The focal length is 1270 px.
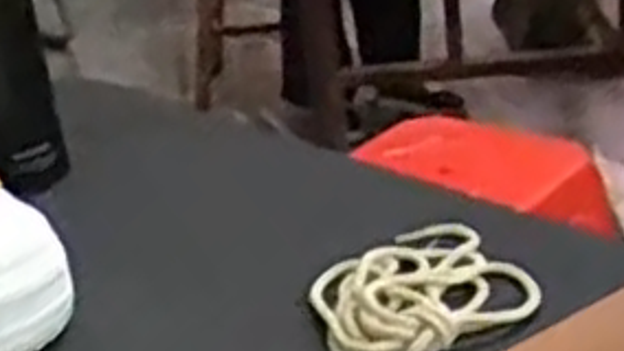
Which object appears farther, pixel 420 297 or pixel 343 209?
pixel 343 209

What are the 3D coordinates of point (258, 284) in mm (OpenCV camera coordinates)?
(-37, 74, 871)

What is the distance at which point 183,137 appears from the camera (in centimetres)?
95.1

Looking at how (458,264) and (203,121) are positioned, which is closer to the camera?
(458,264)

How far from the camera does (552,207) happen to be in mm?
1536

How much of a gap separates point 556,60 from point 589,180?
1353mm

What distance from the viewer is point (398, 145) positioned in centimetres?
156.6

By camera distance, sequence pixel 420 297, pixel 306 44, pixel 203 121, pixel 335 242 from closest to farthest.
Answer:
pixel 420 297 → pixel 335 242 → pixel 203 121 → pixel 306 44

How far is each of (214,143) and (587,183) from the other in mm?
726

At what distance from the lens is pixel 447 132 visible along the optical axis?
1.55m

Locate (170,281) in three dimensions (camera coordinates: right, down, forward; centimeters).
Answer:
(-9.8, 7.3, 88.0)

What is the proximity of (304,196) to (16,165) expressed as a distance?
0.23 meters

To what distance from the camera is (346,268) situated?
771 mm

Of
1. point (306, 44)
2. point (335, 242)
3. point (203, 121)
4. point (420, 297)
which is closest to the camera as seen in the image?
point (420, 297)

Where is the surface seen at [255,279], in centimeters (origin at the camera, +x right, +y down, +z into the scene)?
(-3.8, 7.1, 87.3)

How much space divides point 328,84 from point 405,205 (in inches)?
67.01

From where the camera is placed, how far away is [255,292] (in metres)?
0.87

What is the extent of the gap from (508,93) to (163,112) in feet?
6.47

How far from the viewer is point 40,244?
76.2 cm

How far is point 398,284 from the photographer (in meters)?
0.74

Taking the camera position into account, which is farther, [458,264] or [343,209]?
[343,209]

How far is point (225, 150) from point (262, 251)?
8.9 cm

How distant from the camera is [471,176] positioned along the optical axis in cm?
155.2
